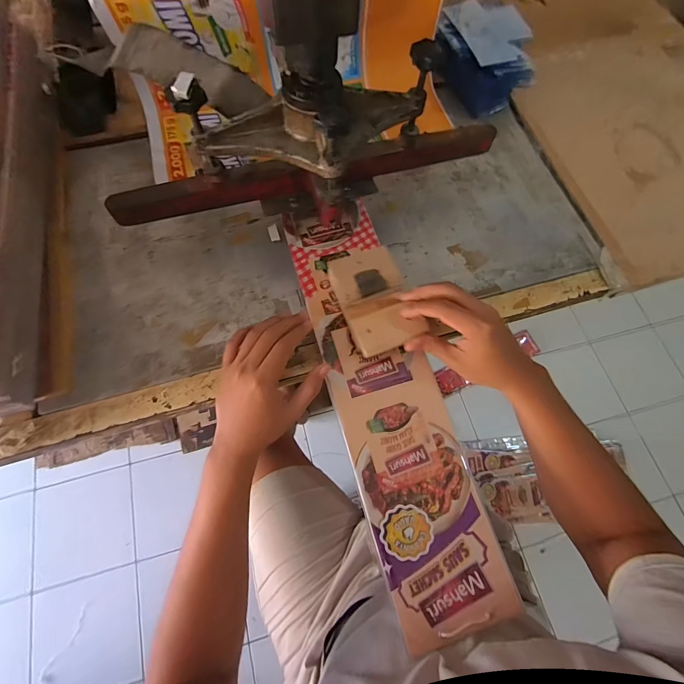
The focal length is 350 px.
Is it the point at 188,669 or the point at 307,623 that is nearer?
the point at 188,669

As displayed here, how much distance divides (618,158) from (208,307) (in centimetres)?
69.5

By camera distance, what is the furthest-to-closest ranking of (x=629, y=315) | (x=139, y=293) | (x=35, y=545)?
(x=629, y=315) → (x=35, y=545) → (x=139, y=293)

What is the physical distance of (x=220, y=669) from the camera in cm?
35.6

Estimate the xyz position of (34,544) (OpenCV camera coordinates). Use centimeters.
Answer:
(-102.2, 67.1, 116.4)

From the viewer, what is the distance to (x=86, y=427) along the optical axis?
0.398 metres

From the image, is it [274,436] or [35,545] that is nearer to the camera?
[274,436]

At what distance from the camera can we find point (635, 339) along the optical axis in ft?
5.091

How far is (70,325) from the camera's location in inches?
16.93

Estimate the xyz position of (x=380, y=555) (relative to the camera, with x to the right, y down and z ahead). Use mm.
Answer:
(40, 223, 367)

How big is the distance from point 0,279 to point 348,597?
1.917ft

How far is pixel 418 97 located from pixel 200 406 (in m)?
0.431

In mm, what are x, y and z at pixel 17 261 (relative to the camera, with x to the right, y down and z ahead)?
(-382, -95, 413)

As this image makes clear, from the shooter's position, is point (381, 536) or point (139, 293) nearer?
point (381, 536)

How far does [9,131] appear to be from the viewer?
456mm

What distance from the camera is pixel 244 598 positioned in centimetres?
40.1

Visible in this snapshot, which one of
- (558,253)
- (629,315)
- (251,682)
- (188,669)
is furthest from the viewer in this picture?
(629,315)

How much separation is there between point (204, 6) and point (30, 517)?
153.2cm

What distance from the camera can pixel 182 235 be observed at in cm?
49.0

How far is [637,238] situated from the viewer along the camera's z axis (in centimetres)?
51.8

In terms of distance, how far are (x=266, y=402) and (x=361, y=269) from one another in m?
0.194

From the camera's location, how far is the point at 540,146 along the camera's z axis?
57.8 centimetres

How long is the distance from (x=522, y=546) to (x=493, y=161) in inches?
48.36
